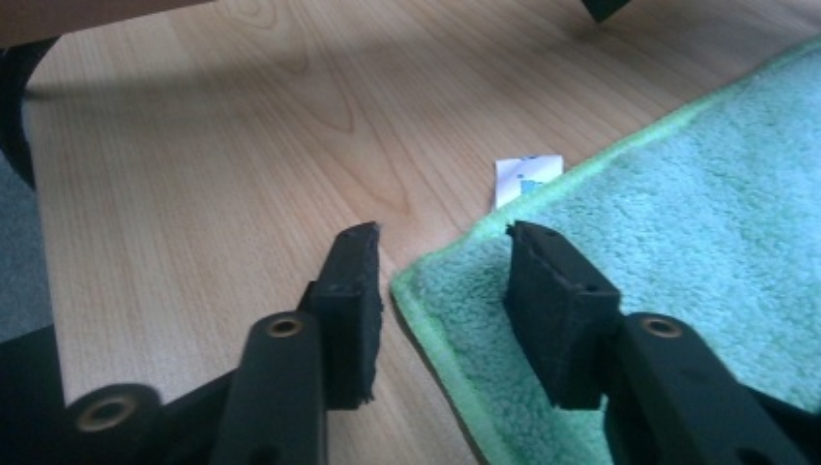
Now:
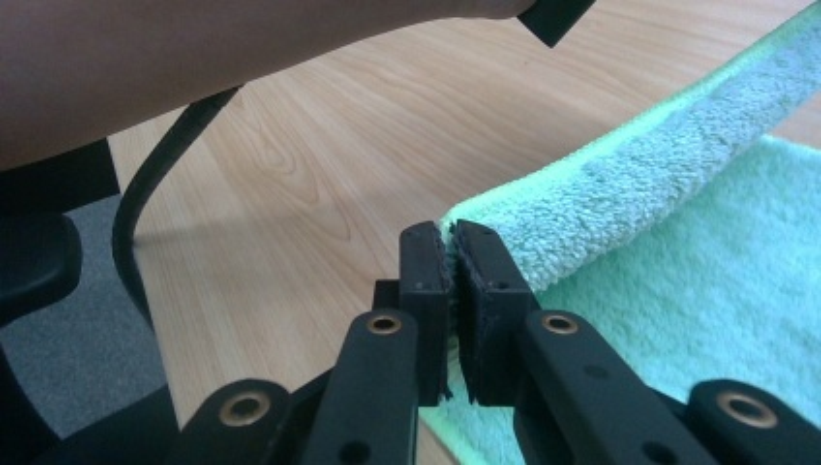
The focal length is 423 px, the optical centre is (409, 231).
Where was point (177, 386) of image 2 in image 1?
[68, 338]
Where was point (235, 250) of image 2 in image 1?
[177, 133]
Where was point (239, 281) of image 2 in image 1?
[180, 181]
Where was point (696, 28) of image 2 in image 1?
out of view
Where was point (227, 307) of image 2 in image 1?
[159, 218]
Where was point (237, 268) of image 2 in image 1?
[178, 160]
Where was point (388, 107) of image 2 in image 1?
out of view
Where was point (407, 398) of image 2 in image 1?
on the gripper
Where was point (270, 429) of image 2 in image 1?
on the gripper
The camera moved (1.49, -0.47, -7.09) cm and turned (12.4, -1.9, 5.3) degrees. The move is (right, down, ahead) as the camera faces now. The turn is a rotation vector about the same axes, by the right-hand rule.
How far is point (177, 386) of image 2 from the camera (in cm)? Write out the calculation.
Match in image 1: (68, 338)
Lens distortion: small
Corrected for the turn = (68, 338) rotated by (-12.4, 1.9, -5.3) degrees = (77, 472)
Parallax in x = 77 - 177 = -100 px
Pixels from centre = 77 - 409 = -332 px
Depth = (focal length * move right - pixels from centre * move ahead) / parallax = (423 * 1.49 - (-332) * (-7.09)) / (-100) = (630.27 - 2353.88) / (-100) = -1723.61 / (-100) = 17.2 cm
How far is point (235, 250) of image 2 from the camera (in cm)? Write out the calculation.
Match in image 1: (177, 133)
Lens distortion: small
Corrected for the turn = (177, 133) rotated by (-12.4, 1.9, -5.3) degrees = (196, 247)
Parallax in x = 196 - 235 = -39 px
Pixels from centre = 196 - 409 = -213 px
Depth = (focal length * move right - pixels from centre * move ahead) / parallax = (423 * 1.49 - (-213) * (-7.09)) / (-39) = (630.27 - 1510.17) / (-39) = -879.9 / (-39) = 22.6 cm
